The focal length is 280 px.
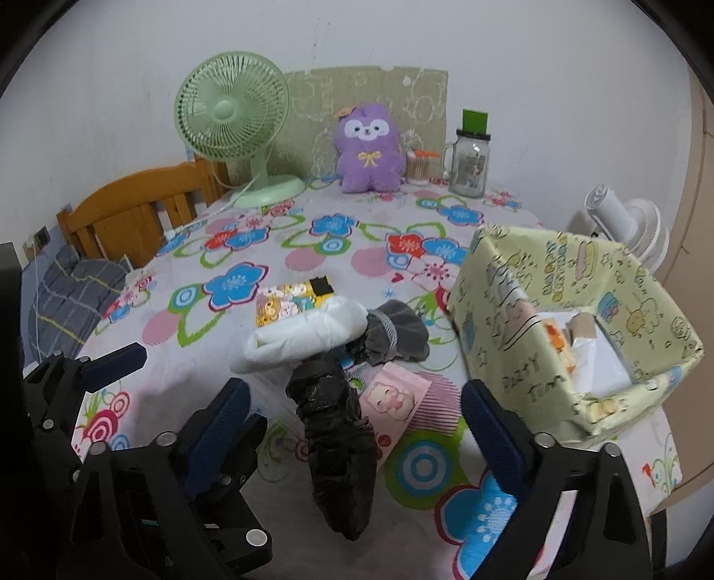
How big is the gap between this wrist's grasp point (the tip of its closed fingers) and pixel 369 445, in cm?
3.9

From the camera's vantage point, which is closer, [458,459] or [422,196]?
[458,459]

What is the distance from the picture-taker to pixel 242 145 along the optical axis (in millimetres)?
396

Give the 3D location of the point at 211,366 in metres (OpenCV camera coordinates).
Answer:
(-0.130, 0.055, 0.221)

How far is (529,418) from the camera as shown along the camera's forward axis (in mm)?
107

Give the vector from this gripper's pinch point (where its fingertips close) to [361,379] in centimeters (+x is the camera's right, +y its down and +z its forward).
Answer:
(0.4, 2.0, 7.9)

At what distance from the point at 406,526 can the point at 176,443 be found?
139mm

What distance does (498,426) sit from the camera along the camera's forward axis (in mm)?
78

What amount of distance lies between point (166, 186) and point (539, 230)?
85.3 cm

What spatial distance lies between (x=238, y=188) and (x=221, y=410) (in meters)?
0.60

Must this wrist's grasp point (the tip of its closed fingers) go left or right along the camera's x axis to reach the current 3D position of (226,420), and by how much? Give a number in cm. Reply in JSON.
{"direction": "left", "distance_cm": 4.8}

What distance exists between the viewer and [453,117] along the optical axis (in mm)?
502

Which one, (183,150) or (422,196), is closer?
(422,196)

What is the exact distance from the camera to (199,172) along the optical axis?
57.3cm

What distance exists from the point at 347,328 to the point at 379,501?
114 millimetres

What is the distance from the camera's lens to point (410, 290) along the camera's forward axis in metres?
0.28

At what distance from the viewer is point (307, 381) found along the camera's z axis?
0.14m

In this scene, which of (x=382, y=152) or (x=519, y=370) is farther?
(x=382, y=152)

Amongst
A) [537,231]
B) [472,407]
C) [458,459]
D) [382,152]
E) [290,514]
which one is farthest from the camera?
[382,152]

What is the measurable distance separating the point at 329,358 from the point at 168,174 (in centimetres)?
76.1

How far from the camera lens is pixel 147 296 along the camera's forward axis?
0.30m

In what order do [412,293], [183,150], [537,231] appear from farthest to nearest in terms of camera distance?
[183,150] > [412,293] > [537,231]

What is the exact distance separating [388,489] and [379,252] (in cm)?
27.1

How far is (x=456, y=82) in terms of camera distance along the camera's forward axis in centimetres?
44.0

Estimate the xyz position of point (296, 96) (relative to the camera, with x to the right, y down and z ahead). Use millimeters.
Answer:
(-136, -488, 493)

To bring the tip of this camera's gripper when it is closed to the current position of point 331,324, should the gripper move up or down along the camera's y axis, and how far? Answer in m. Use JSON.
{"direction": "up", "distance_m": 0.025}

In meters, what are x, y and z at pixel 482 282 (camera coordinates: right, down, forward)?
(0.086, -0.016, 0.171)
